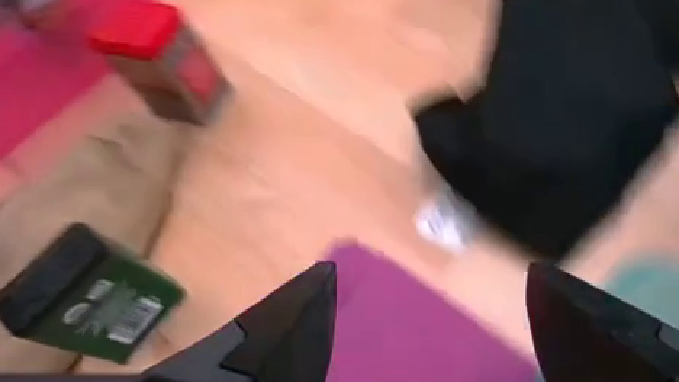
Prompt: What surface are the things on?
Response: A light wood-coloured surface

Prompt: Out of pixel <330, 342> and pixel <611, 38>, which one is the farther away? Tell me briefly.
Response: Pixel <611, 38>, I'd say.

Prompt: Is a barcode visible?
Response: Yes, on the green box

Prompt: Okay, pixel <308, 189> versus the point at pixel <406, 379>: which one's closer to the camera? Answer in a sentence.
Response: That would be the point at pixel <406, 379>.

Prompt: Assess if pixel <47, 114> is at a larger distance from the camera than pixel <612, 267>. Return a boolean.
Response: True

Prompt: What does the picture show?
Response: A blurry view between dark gripper fingers of a light wood-coloured surface with a green box, a red-topped container, a flat purple item and a large black item.

Prompt: Distance from pixel <612, 267> to the point at pixel <406, 379> (cm)? Tell me briefly.
Response: Just about 13.9 cm.

